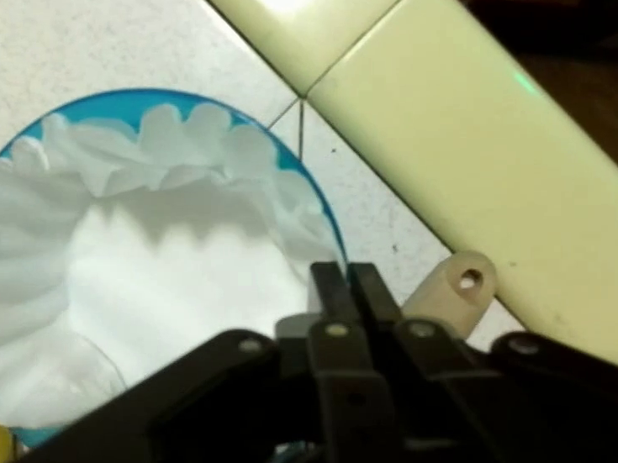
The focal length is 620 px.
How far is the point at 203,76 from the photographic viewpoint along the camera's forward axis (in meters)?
0.210

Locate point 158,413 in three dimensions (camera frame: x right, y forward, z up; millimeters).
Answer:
(-24, 97, -29)

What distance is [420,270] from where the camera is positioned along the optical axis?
21.3 cm

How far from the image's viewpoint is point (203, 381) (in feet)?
0.350

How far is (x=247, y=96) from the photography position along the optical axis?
0.210 metres

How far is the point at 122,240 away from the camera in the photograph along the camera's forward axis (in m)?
0.196

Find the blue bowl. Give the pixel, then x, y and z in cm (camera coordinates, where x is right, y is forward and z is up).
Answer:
(124, 105), at (-5.0, 16.3, 3.4)

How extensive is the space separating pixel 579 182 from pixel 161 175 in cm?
12.9

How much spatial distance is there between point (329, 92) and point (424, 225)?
5.4 cm

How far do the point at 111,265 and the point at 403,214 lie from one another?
0.322 feet

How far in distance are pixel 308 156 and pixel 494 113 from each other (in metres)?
0.060

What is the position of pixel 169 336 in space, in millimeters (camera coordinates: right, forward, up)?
(-46, 199, -35)

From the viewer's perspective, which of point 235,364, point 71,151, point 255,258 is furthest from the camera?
point 255,258

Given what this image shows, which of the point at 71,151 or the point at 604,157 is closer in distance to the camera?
the point at 71,151

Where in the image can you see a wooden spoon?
[430, 307]

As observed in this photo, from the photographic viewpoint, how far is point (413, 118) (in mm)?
205

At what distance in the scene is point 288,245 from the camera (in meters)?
0.195

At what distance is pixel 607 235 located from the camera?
0.206 m
